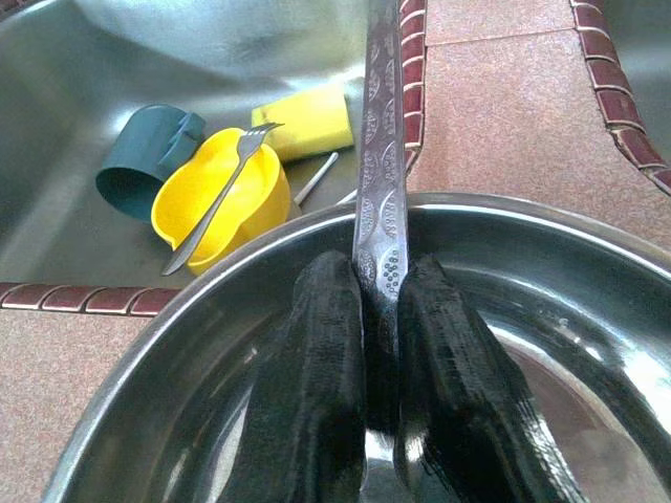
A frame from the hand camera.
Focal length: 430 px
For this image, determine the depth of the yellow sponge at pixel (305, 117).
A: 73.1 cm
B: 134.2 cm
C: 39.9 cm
C
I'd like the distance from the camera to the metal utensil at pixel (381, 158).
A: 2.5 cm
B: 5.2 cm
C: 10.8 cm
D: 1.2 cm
C
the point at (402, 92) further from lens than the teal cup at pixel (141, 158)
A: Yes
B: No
B
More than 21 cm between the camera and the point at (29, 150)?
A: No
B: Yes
B
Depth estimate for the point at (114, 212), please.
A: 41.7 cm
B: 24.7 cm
A
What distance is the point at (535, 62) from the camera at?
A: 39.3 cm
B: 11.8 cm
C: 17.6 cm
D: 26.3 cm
C
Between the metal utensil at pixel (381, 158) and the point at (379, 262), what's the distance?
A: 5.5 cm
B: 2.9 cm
B
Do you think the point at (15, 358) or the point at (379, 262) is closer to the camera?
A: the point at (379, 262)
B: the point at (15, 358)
A
